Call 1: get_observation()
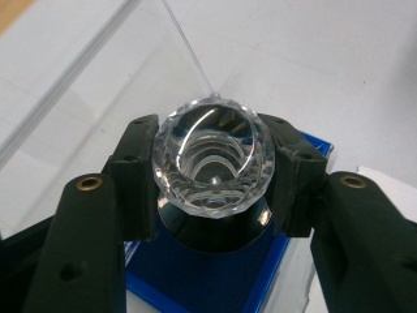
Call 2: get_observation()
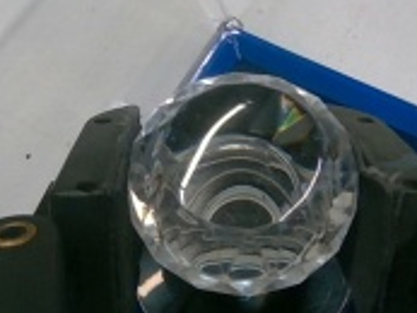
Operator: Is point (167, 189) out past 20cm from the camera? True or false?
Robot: False
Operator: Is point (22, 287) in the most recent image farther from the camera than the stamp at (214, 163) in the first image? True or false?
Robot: False
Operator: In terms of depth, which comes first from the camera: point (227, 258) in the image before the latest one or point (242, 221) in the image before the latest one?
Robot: Point (242, 221) in the image before the latest one
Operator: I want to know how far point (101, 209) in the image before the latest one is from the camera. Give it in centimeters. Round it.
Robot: 7cm
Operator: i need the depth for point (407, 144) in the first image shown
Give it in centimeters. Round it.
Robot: 20cm
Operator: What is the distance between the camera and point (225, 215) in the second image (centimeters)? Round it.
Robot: 9cm
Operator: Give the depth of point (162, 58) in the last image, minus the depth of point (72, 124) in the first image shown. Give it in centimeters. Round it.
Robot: -3cm
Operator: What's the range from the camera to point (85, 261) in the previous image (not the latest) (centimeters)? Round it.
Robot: 5cm
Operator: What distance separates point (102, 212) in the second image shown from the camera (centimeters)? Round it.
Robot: 8cm
